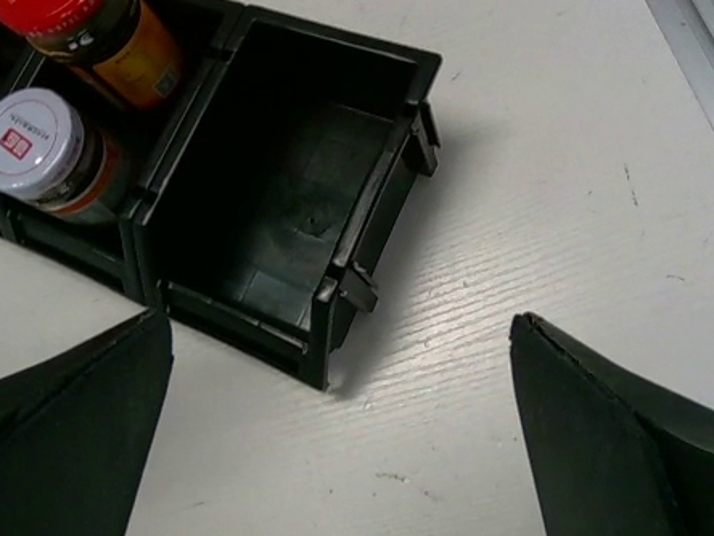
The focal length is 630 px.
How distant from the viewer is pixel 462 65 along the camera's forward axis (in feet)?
1.307

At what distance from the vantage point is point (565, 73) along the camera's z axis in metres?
0.380

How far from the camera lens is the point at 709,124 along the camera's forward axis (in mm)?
352

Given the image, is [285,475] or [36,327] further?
[36,327]

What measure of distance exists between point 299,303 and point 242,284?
4.1 centimetres

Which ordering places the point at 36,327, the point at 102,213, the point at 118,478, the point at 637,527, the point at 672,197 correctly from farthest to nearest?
the point at 36,327
the point at 102,213
the point at 672,197
the point at 118,478
the point at 637,527

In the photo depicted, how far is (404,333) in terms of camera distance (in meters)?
0.363

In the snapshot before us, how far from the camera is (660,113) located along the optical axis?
360mm

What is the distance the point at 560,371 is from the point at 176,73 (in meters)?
0.341

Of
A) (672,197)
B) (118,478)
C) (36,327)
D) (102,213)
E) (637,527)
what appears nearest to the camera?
(637,527)

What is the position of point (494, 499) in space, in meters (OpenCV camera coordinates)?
(0.072, 0.121, 0.329)

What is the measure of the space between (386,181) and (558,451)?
0.210 meters

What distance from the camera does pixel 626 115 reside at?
0.364m

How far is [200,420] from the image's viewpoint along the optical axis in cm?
37.9

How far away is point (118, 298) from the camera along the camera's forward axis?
414mm

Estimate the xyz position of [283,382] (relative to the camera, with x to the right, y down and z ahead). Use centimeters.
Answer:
(-4.3, 6.7, 37.3)

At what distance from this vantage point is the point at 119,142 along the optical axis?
426 millimetres

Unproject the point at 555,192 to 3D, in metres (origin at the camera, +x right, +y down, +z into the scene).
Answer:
(0.115, -0.044, 0.363)

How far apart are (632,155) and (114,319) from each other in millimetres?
335

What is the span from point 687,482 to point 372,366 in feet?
0.973

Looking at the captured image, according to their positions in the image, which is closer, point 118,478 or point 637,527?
point 637,527

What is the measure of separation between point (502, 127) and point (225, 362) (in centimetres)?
22.0
